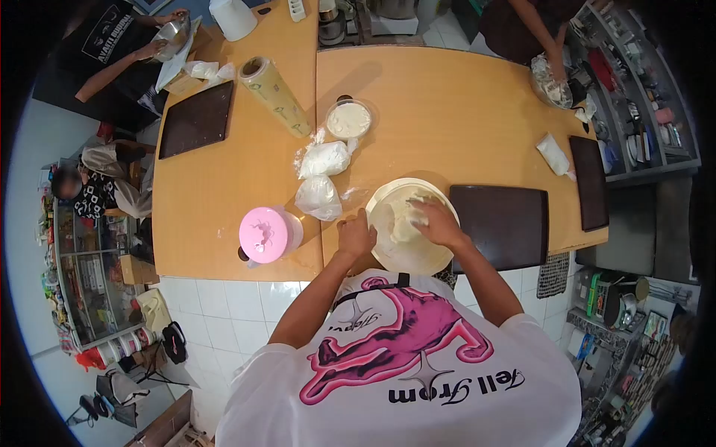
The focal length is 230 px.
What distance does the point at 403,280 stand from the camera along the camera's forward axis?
1.540ft

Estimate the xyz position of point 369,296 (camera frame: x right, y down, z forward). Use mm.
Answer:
(21, 125, 391)

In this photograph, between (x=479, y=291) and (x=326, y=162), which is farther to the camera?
(x=326, y=162)

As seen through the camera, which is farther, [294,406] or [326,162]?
[326,162]

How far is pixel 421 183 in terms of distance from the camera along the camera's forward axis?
524mm

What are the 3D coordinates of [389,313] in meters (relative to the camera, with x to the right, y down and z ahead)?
(0.049, 0.137, 0.335)

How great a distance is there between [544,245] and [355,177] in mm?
637

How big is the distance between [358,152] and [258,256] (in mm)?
366

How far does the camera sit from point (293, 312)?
0.382m

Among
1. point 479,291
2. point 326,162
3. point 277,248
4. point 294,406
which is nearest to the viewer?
point 294,406

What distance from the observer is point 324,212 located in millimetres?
519

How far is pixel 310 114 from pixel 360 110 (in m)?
0.148

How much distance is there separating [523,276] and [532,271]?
0.088m

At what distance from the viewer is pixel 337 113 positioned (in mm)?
574

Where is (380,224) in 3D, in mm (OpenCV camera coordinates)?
(58, -2, 585)

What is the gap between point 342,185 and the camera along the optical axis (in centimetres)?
59.4

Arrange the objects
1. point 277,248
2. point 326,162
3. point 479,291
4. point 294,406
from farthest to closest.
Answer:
1. point 326,162
2. point 277,248
3. point 479,291
4. point 294,406

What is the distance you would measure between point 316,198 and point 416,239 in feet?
0.887

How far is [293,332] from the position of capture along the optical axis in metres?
0.352

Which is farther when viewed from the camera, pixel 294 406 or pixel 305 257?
pixel 305 257

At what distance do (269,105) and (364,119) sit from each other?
0.864 feet

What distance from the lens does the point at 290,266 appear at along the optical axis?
60.3 centimetres

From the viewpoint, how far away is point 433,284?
1.520ft
